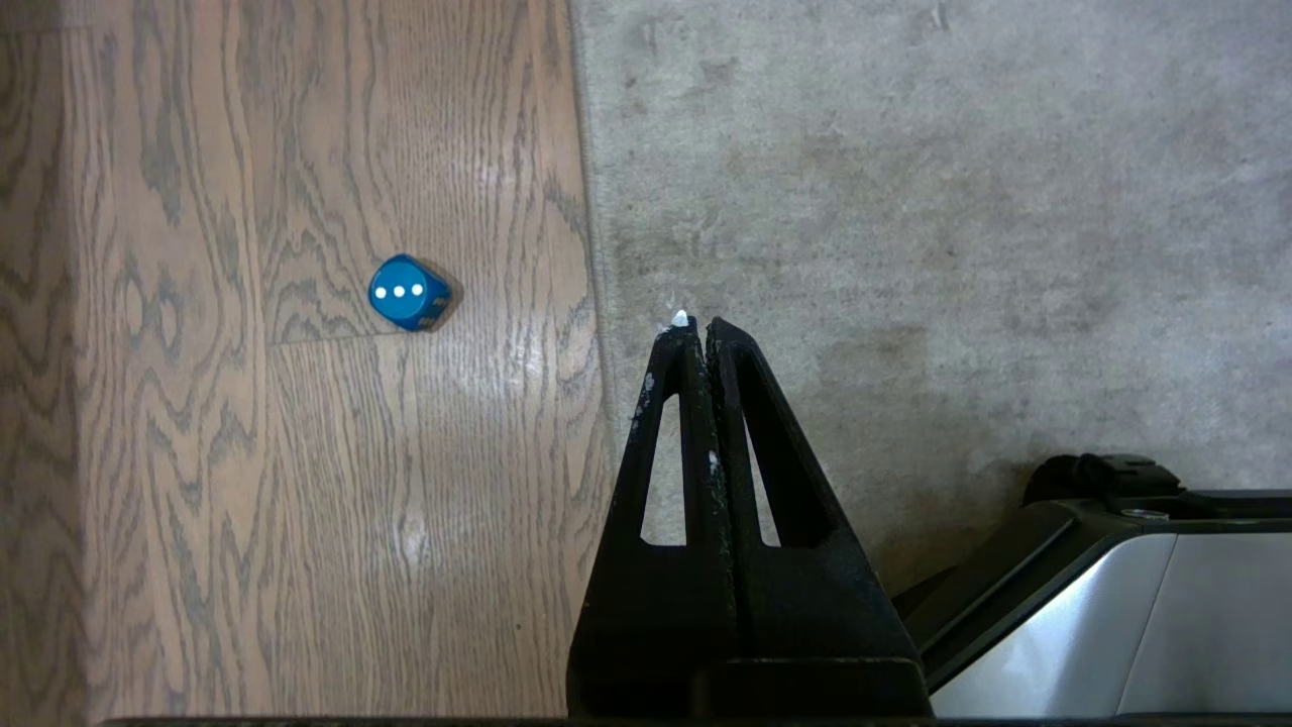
> How much is the width of the blue die? Use inches. Leave out the unit.
2.3
